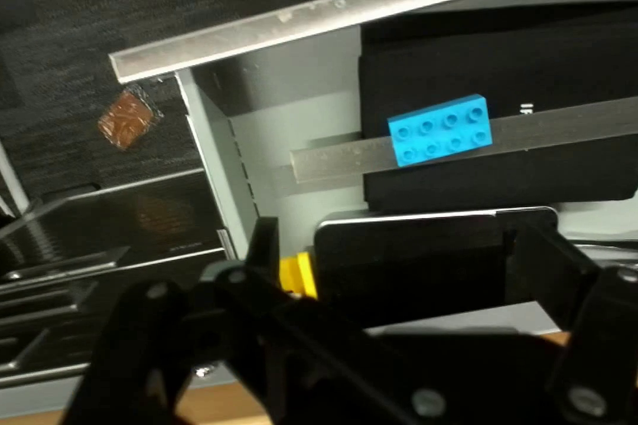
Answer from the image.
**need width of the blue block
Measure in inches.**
1.4

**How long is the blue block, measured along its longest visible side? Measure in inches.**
2.6

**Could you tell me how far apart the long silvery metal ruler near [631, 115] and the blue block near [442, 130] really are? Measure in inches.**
4.9

